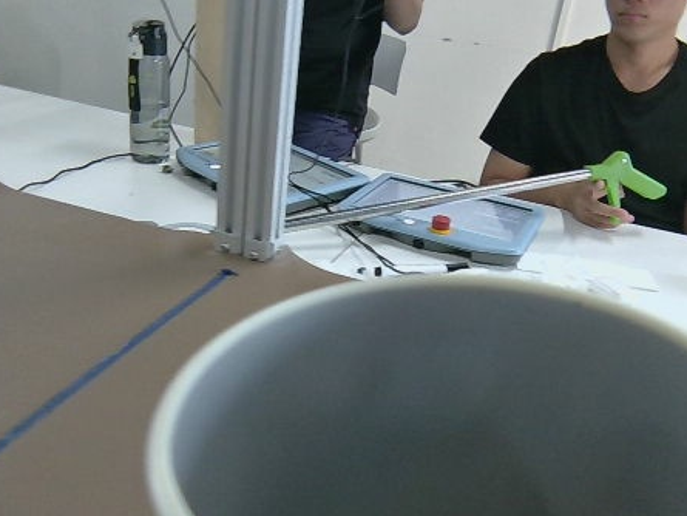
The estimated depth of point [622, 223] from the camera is 121 cm.
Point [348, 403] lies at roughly 12 cm from the camera.
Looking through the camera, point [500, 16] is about 238 cm away.
